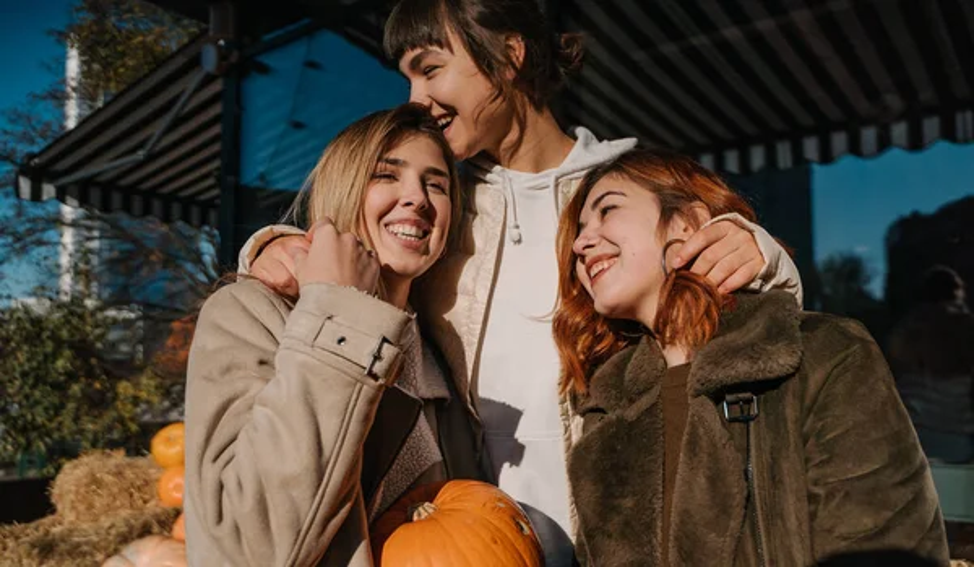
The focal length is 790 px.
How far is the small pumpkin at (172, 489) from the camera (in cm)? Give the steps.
Opposite edges: (171, 466), (170, 507)
True span ≈ 20.3 cm
Span in pixels = sqrt((171 - 170)^2 + (507 - 466)^2) = 41 px
Depth = focal length * true span / span in pixels = 790 * 20.3 / 41 = 391.1 cm
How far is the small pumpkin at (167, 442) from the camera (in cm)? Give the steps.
Opposite edges: (168, 424), (168, 468)
True span ≈ 23.5 cm
Span in pixels = 468 - 424 = 44 px
Depth = focal length * true span / span in pixels = 790 * 23.5 / 44 = 421.9 cm
